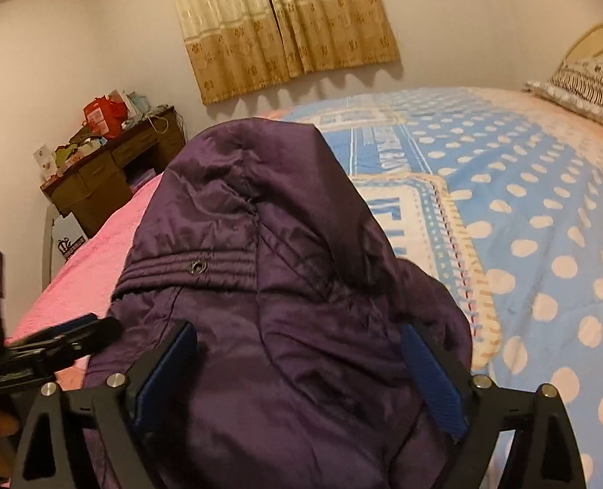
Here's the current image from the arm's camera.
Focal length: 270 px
Check whether the camera can see a cluttered wooden desk. Return a boolean.
True
Would the spot at pixel (502, 284) be farther from the viewpoint than the spot at pixel (127, 104)? Return a boolean.
False
